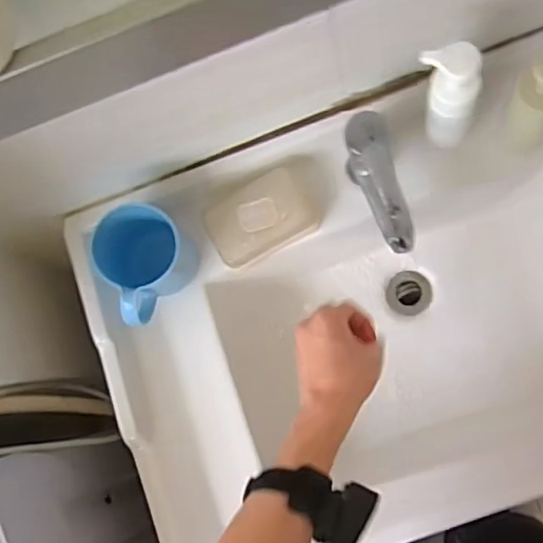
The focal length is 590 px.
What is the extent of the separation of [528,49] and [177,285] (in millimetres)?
477

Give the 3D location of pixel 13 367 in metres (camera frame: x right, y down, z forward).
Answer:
(-0.281, 0.107, 0.676)

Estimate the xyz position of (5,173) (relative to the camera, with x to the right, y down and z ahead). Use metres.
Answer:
(-0.268, -0.098, 0.634)

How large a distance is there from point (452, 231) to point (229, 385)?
33.0 centimetres

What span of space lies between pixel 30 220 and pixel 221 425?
30.8cm

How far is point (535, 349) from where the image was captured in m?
0.677

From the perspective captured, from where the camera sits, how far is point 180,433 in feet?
2.166

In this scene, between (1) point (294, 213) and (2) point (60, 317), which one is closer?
(1) point (294, 213)

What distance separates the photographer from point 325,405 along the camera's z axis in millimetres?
496

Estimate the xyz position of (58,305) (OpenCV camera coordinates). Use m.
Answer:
(-0.247, 0.042, 0.721)

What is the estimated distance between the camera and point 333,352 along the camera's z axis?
52.6 cm

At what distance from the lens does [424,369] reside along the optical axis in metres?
0.746

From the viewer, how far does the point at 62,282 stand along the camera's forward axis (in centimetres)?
72.1

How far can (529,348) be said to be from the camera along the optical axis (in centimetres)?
68.3

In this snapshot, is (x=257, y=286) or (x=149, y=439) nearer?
(x=149, y=439)

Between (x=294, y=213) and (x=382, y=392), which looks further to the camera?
(x=382, y=392)

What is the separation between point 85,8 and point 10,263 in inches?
17.32

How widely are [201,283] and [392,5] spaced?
0.363 m

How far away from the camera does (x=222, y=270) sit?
707mm

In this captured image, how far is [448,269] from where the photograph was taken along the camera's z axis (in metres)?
0.766

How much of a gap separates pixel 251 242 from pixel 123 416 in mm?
234
